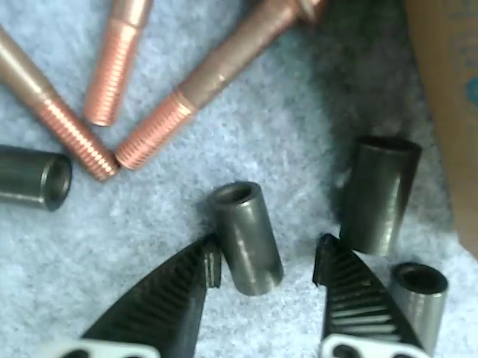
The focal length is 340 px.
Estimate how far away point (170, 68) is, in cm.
9.8
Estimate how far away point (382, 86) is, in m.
0.10
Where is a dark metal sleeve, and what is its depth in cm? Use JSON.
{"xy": [247, 237], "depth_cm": 10.0}
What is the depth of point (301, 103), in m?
0.10
